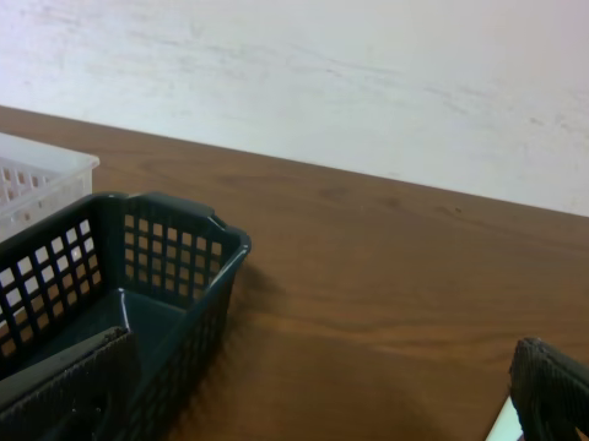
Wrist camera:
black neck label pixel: not in frame
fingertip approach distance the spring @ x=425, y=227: no spring visible
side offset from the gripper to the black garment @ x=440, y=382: not found
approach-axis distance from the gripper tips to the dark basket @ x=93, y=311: 6.8in
